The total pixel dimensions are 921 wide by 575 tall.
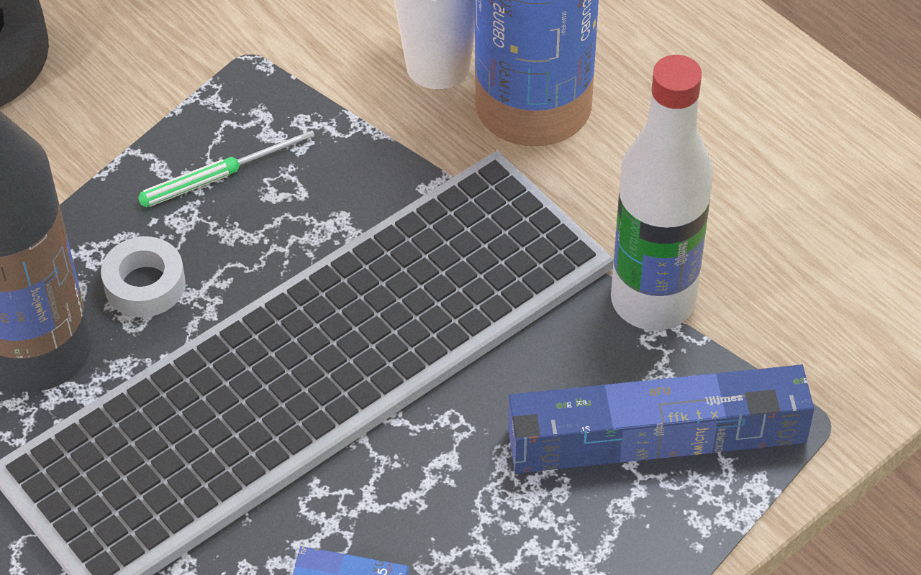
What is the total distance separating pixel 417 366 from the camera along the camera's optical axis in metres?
1.49

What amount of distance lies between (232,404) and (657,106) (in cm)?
34.9

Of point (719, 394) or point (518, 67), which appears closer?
point (719, 394)

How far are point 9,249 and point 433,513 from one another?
321 millimetres

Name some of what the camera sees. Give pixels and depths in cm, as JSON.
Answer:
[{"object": "box", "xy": [659, 418], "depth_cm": 143.2}]

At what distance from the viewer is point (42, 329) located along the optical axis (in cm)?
144.9

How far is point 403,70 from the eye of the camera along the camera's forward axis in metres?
1.68

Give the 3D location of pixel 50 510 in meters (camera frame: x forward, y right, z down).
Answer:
(1.423, -0.265, 0.144)

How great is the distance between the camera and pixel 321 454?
1.45 metres

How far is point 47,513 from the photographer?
1.42m

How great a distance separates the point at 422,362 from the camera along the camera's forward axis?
1.50 metres

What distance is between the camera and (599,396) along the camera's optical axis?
1443 mm

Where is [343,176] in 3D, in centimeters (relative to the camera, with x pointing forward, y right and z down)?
(161.2, -8.5, -8.1)

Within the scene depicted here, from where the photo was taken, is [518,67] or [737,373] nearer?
[737,373]

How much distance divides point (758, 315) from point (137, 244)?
43.7 cm

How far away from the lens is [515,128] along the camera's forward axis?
161.8 centimetres

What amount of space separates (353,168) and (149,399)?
25.1cm
